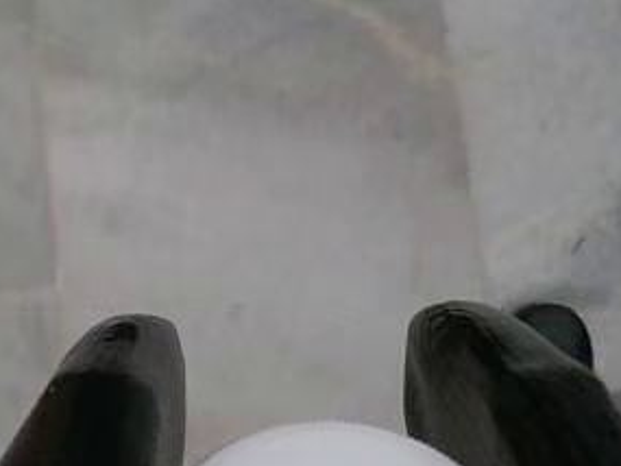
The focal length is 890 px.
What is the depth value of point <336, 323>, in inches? 25.9in
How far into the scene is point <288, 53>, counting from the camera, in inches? 27.4in
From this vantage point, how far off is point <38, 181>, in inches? 27.9in
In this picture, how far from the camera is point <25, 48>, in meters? 0.732m
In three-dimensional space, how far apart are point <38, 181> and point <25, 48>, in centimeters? 11.6cm
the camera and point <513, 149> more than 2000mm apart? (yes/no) No
